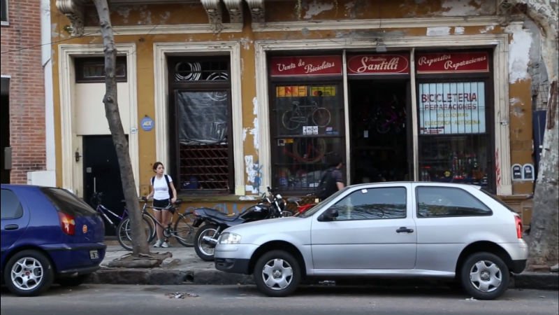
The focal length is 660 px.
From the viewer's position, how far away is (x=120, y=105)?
45.6 ft

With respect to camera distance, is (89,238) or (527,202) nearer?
(89,238)

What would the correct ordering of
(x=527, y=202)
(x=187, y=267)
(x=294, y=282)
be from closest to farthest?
(x=294, y=282) → (x=187, y=267) → (x=527, y=202)

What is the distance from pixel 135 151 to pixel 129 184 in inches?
110

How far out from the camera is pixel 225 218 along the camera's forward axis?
11.4 m

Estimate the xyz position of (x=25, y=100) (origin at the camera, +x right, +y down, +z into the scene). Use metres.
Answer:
(-5.28, -1.18, 13.64)

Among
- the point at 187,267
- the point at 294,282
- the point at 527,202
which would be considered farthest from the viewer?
the point at 527,202

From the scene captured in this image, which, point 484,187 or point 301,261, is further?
point 484,187

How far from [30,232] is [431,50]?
877 cm

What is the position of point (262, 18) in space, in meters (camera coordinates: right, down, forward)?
(-0.35, -2.84, 13.47)

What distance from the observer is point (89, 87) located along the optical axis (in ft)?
46.1

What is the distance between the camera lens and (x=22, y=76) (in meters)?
13.6

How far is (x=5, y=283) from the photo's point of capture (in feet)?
28.9

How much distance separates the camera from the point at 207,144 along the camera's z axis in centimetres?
1403

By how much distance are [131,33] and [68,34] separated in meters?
1.33

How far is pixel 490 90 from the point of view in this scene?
1362cm

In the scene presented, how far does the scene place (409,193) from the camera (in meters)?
8.91

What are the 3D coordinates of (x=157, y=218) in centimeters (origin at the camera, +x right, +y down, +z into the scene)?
(-243, 120, 1307)

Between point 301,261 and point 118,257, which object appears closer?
point 301,261

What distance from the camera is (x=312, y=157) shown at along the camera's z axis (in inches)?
545

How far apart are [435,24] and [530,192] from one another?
389cm

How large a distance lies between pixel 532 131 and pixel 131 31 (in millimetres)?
8467

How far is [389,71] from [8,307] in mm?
8781
